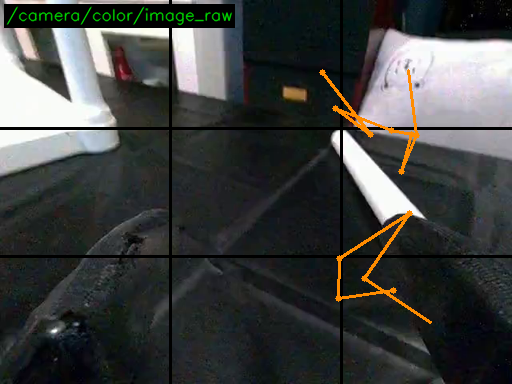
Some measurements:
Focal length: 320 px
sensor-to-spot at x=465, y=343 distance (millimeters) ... 67
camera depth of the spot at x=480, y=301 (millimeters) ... 64
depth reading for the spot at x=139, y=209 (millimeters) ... 328
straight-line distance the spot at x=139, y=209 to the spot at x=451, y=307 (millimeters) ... 305
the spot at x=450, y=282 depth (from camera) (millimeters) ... 72
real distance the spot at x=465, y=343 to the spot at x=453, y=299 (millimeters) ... 9
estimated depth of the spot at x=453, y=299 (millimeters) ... 71
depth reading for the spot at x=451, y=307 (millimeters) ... 71
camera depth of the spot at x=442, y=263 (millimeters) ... 73
